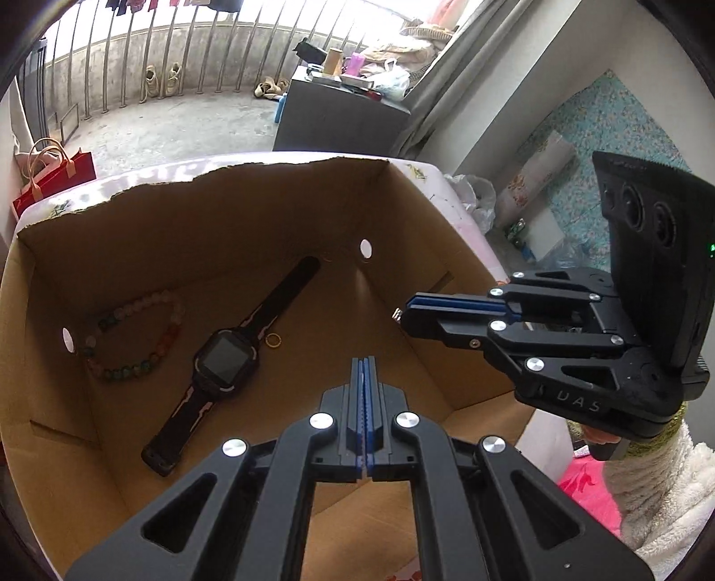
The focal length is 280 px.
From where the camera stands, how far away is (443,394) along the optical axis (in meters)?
0.264

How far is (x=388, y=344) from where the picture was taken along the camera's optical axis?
27.1cm

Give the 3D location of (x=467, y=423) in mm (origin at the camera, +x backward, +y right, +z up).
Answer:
(-207, 94, -105)

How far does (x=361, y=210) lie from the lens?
0.267 m

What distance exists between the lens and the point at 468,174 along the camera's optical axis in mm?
1526

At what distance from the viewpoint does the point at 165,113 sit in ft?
3.674

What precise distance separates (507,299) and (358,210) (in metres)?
0.178

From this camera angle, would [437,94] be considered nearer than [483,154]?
Yes

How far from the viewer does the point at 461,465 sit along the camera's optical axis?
69mm

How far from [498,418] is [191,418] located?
22.8 centimetres

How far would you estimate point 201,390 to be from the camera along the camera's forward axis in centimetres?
17.5

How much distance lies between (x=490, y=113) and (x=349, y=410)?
166.6 centimetres

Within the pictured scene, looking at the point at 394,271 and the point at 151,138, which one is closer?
the point at 394,271

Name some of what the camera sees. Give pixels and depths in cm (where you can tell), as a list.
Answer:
- open brown cardboard box (224, 233): 19.3 cm
- small gold ring (273, 341)
- green knitted cuff (662, 429)
- long dark strap (224, 358): 18.6 cm

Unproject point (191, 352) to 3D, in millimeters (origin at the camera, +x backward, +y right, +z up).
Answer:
(-192, -135, -42)

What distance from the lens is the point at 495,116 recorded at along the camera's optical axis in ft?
3.680

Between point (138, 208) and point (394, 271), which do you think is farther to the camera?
point (394, 271)

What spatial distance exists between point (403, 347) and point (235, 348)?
16.4 cm
